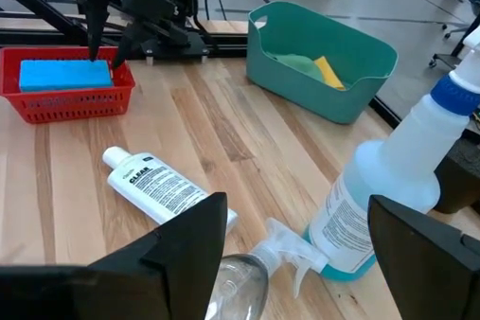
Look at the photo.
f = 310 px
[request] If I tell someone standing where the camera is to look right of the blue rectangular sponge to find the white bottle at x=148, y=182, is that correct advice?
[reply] yes
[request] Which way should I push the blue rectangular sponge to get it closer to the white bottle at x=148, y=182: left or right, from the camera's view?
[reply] right
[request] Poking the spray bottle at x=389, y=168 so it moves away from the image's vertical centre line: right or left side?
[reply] left
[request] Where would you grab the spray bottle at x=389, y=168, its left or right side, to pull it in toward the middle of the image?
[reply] left
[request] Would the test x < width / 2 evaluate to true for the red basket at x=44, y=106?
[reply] yes
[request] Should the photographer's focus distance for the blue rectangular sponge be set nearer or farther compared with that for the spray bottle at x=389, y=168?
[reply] farther
